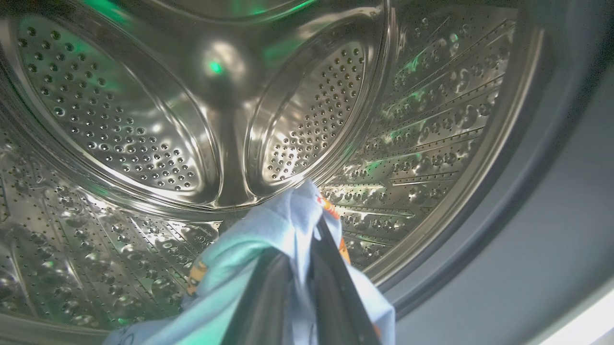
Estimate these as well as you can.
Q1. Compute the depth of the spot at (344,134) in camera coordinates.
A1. 0.331 m

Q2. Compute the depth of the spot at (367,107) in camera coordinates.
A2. 0.311 m

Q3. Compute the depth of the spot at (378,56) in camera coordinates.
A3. 0.279 m

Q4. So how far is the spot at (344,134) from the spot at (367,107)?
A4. 0.048 m

